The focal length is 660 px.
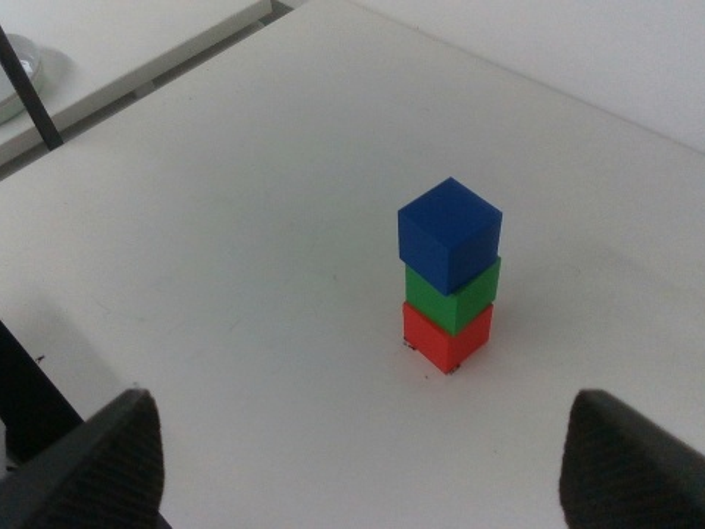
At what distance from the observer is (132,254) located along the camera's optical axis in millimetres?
639

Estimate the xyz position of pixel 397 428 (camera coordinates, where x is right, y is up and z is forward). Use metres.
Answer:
(0.034, -0.125, 0.510)

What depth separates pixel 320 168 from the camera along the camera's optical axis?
69.2 centimetres

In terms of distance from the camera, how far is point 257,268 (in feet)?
2.021

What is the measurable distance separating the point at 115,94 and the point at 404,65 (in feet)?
1.179

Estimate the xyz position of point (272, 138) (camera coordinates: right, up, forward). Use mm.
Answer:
(-88, 138, 728)

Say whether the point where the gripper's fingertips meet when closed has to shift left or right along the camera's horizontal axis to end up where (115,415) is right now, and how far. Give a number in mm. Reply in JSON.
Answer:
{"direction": "left", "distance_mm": 38}

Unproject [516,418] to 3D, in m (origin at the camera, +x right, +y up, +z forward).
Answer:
(0.123, -0.116, 0.509)

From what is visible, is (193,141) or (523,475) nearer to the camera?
(523,475)

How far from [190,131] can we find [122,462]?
69.0cm

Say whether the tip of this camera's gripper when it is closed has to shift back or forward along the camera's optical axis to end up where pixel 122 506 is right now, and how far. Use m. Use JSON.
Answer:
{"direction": "back", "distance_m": 0.021}

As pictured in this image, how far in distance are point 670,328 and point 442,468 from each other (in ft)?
0.727

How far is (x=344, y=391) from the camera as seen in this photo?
20.98 inches

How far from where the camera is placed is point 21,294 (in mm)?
620

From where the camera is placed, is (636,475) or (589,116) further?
(589,116)

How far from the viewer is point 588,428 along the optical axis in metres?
0.109

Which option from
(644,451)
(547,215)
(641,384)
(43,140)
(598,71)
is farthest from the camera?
(43,140)

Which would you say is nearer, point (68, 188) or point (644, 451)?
point (644, 451)

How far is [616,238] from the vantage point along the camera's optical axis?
1.998 feet

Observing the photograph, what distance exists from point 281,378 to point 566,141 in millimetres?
382

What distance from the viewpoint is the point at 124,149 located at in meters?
0.736

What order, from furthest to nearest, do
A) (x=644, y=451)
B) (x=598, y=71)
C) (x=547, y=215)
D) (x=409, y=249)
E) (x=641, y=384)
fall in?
(x=598, y=71) → (x=547, y=215) → (x=641, y=384) → (x=409, y=249) → (x=644, y=451)

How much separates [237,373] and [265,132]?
0.300m

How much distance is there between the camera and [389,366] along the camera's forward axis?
1.784 ft

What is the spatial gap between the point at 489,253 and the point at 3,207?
1.718ft

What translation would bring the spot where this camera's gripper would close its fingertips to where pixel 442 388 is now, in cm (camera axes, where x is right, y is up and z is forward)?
(6.9, -6.7, 41.0)

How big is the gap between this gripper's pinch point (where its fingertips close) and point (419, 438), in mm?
401
